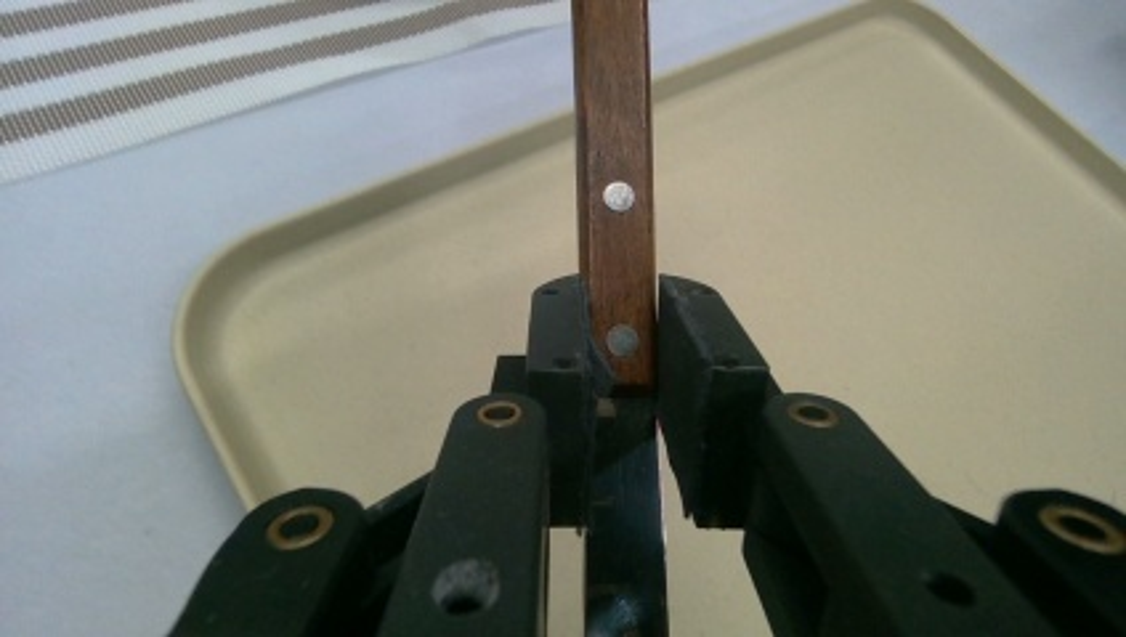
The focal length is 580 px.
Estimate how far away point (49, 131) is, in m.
0.178
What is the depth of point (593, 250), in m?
0.101
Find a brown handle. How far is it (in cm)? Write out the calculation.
Location: (620, 245)
Endpoints: (580, 195), (652, 193)
Apparent span = √((652 - 580)² + (195 - 193)²) = 72 px
Actual span ≈ 1.3 cm
Distance from the camera = focal length × actual span / apparent span = 580 × 1.3 / 72 = 10.5 cm
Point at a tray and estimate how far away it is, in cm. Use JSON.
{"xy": [893, 208], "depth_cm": 24.5}
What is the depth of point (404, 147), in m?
0.206
